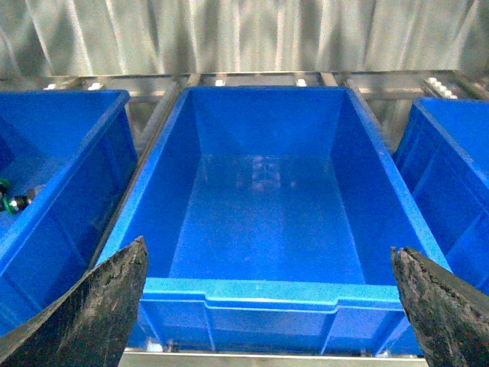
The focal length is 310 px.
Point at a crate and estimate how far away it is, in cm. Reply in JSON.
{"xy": [270, 204], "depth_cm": 63.3}
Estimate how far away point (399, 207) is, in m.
0.379
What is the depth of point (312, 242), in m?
0.552
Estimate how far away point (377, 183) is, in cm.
45.6
